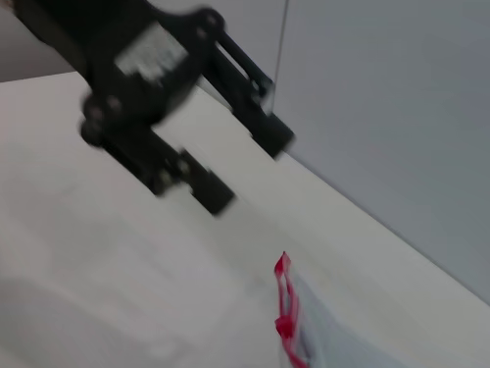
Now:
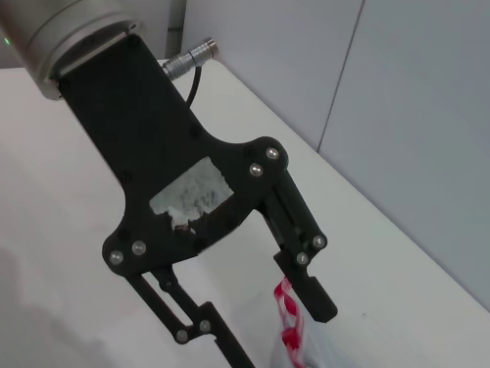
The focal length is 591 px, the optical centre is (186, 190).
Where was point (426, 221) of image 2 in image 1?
[374, 189]
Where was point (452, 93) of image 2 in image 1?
[381, 61]
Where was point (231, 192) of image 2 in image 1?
moved
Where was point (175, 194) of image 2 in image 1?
moved
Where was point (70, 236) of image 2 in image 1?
[25, 241]
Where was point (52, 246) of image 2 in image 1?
[8, 253]
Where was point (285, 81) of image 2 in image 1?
hidden
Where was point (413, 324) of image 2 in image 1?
[369, 287]
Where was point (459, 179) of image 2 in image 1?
[398, 143]
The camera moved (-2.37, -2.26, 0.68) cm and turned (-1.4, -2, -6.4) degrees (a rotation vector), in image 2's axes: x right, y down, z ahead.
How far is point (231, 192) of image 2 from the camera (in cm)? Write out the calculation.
Same point in image 1: it moved, so can't triangulate
Depth by eye ≈ 24.6 cm
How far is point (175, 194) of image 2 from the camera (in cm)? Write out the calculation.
Same point in image 1: it moved, so can't triangulate
Depth by eye ≈ 24.8 cm
